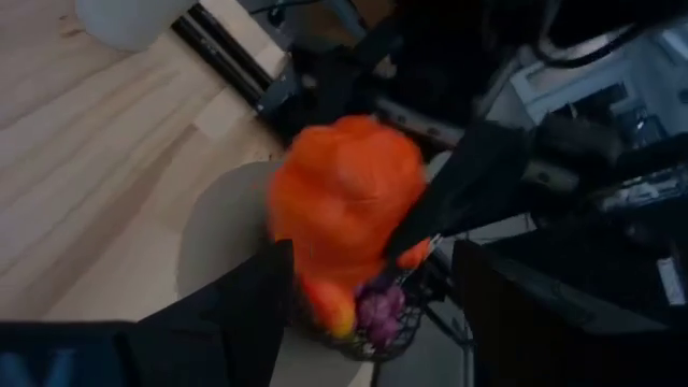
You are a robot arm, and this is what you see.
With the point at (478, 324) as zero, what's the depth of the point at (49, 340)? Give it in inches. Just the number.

-2.2

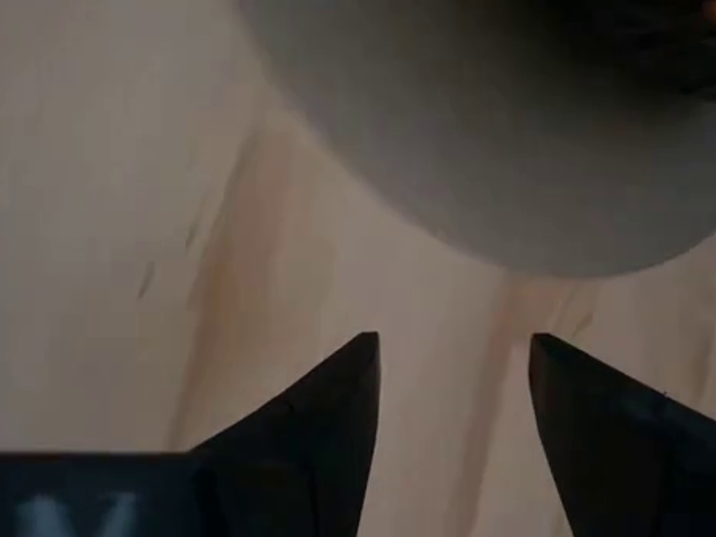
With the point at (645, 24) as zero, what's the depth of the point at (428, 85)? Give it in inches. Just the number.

1.5

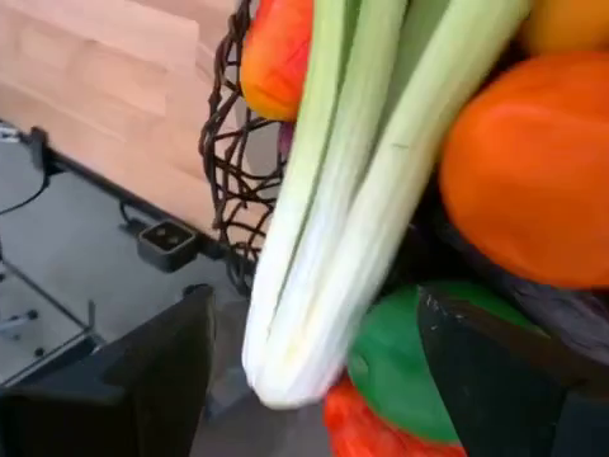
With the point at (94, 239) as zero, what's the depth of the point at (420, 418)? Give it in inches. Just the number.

-73.3

